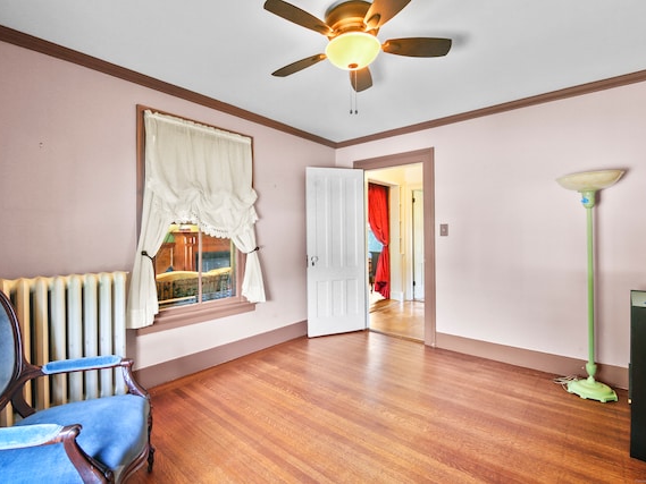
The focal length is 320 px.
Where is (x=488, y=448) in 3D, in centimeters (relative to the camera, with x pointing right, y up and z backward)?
(98, -123, -194)

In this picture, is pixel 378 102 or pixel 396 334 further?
pixel 396 334

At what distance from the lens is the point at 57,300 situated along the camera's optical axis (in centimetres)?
192

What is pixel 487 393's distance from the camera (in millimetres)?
2623

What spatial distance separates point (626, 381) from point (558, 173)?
71.3 inches

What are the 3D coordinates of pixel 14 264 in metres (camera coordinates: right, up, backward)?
(-1.97, -0.14, -1.96)

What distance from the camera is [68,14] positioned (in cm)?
181

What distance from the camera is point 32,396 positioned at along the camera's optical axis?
6.11ft

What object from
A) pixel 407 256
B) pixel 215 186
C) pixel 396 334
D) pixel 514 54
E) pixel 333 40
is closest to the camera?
pixel 333 40

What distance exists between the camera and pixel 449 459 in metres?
1.83

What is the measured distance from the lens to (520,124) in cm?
318

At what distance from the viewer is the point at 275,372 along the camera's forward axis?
2.98 metres

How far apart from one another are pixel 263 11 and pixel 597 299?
3.42m

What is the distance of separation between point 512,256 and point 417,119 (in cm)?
178

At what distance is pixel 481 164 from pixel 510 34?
4.74ft

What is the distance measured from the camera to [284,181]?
12.6 feet

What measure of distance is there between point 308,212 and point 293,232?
0.32 metres

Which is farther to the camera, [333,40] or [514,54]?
[514,54]

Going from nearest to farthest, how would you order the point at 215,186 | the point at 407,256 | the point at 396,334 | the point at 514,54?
the point at 514,54 → the point at 215,186 → the point at 396,334 → the point at 407,256

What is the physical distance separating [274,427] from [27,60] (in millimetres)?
2912

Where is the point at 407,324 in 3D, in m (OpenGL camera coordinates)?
(1.19, -1.18, -4.60)

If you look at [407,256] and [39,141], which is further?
[407,256]

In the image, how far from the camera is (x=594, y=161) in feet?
9.33
